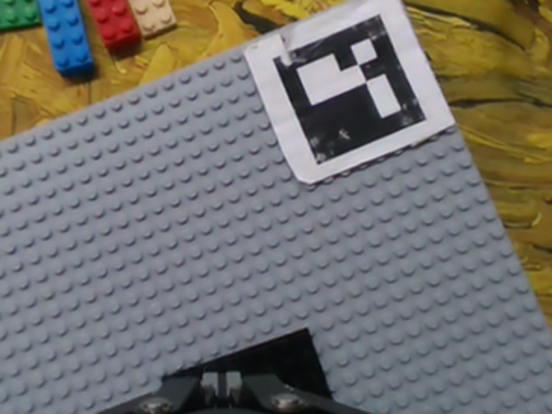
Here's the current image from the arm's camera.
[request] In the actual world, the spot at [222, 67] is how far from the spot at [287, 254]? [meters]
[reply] approximately 0.084 metres
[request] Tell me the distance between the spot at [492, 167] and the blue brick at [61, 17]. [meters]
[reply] approximately 0.191 metres
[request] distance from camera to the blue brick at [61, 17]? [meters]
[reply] approximately 0.282 metres
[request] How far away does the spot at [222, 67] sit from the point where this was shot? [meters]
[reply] approximately 0.291 metres
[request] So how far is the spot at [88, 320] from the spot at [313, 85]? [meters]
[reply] approximately 0.136 metres
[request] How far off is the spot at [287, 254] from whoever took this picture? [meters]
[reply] approximately 0.286 metres
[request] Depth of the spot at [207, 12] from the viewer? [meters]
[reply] approximately 0.294 metres
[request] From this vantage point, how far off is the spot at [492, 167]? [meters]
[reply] approximately 0.294 metres
